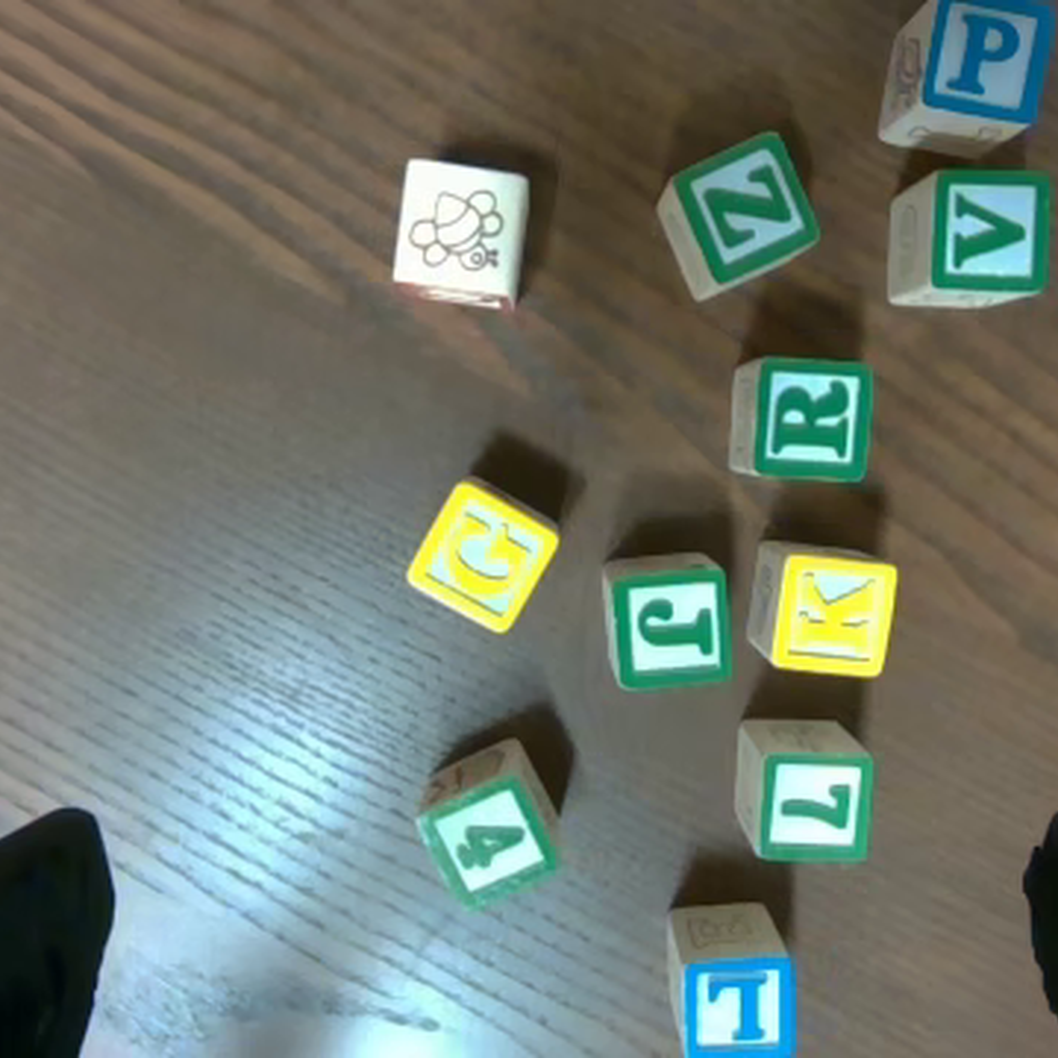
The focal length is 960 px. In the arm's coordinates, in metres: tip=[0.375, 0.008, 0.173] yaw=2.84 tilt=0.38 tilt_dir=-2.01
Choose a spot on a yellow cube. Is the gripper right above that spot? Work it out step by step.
Yellow cube: at (486, 553)
Where the gripper would land: (525, 614)
Error right in the image ≈ -0.009 m
Error up in the image ≈ 0.016 m
Image right, in the arm's axes = (cos(yaw), sin(yaw)) = (cos(2.84), sin(2.84)) = (-0.955, 0.297)
Image up, in the arm's axes = (-sin(yaw), cos(yaw)) = (-0.297, -0.955)
Move = error right × image right + error up × image up = -0.009 × (-0.955, 0.297) + 0.016 × (-0.297, -0.955) = (0.004, -0.018) m
New position = tip + move = (0.375, 0.008) + (0.004, -0.018) = (0.379, -0.010) m
Distance to move = √(0.004² + (-0.018)²) = 0.018 m
Lined up (within 0.02 m)? 0.018 < 0.02, so yes
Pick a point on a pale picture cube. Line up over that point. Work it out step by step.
Pale picture cube: at (468, 204)
Where the gripper would land: (525, 614)
Error right in the image ≈ -0.014 m
Error up in the image ≈ 0.103 m
Image right, in the arm's axes = (cos(yaw), sin(yaw)) = (cos(2.84), sin(2.84)) = (-0.955, 0.297)
Image up, in the arm's axes = (-sin(yaw), cos(yaw)) = (-0.297, -0.955)
Move = error right × image right + error up × image up = -0.014 × (-0.955, 0.297) + 0.103 × (-0.297, -0.955) = (-0.017, -0.103) m
New position = tip + move = (0.375, 0.008) + (-0.017, -0.103) = (0.358, -0.095) m
Distance to move = √((-0.017)² + (-0.103)²) = 0.104 m
Lined up before moving (within 0.02 m)? 0.104 ≥ 0.02, so no
